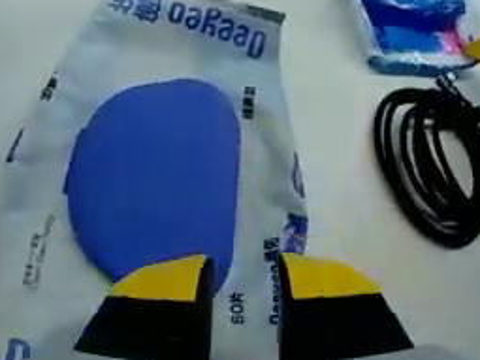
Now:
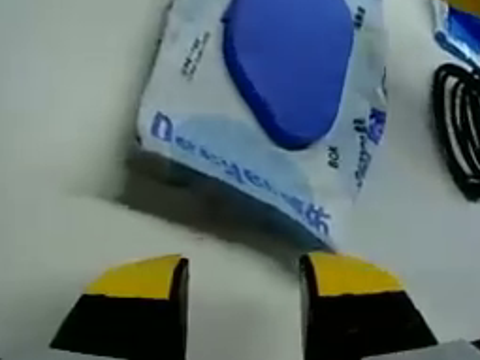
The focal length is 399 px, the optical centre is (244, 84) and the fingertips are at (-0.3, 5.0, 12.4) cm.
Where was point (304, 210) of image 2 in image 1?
out of view
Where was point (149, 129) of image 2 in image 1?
out of view
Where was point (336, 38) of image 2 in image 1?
[218, 146]
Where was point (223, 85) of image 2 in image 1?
[80, 275]
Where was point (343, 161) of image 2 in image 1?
[251, 309]
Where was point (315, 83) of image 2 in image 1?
[198, 220]
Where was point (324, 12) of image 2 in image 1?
[196, 118]
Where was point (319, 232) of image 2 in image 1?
out of view
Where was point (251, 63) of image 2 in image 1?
[106, 233]
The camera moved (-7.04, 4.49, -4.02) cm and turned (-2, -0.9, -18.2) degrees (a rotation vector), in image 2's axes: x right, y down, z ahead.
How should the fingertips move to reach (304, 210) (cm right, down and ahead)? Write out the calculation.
In image 1: out of view, so can't triangulate
Depth by eye ≈ 16.0 cm
Right of the camera ≈ 2.5 cm
Down from the camera ≈ 5.3 cm
From the fingertips = (right, down, depth) − fingertips = (2.5, 5.3, 16.0) − (-0.3, 5.0, 12.4) = (2.8, 0.3, 3.6) cm
Between the fingers? no
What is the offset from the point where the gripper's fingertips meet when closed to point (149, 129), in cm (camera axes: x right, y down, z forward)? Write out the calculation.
In image 1: out of view, so can't triangulate
Depth by eye ≈ 13.2 cm
Right of the camera = (x − centre x) × depth ÷ focal length = (149 − 244) × 13.2 ÷ 399 = -3.1 cm
Down from the camera = (y − centre y) × depth ÷ focal length = (129 − 84) × 13.2 ÷ 399 = 1.5 cm
From the fingertips = (right, down, depth) − fingertips = (-3.1, 1.5, 13.2) − (-0.3, 5.0, 12.4) = (-2.8, -3.5, 0.8) cm
Between the fingers? no
